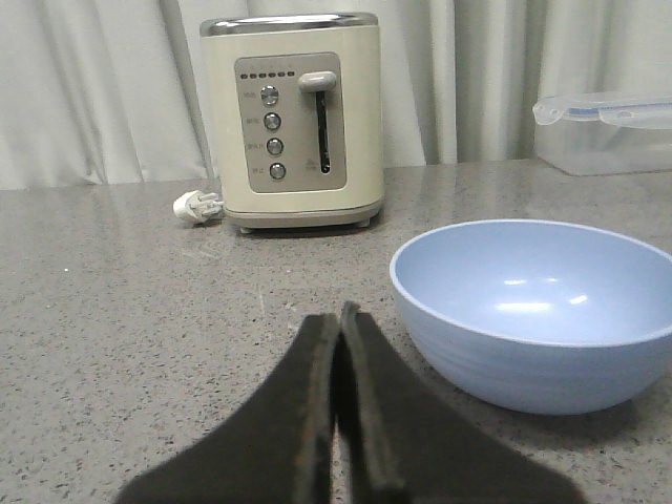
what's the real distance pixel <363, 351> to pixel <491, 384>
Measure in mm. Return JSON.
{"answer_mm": 135}
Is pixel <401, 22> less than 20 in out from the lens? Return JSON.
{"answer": false}
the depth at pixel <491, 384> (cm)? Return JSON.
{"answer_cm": 20.9}
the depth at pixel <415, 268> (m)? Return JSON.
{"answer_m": 0.282}
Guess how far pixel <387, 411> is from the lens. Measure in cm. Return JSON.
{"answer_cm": 7.2}
